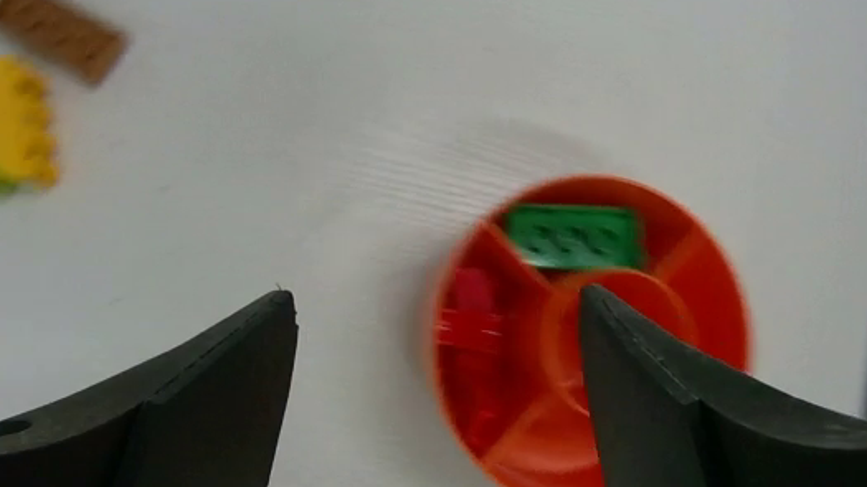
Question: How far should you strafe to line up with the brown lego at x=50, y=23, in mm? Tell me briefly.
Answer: About 208 mm left, I think.

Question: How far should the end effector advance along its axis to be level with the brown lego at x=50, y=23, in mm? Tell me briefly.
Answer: 216 mm ahead.

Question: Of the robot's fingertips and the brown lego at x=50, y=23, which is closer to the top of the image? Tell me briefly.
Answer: The brown lego at x=50, y=23 is nearer the top of the image than the robot's fingertips.

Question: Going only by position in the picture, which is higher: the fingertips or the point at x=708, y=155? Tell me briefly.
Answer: The point at x=708, y=155 is higher in the picture.

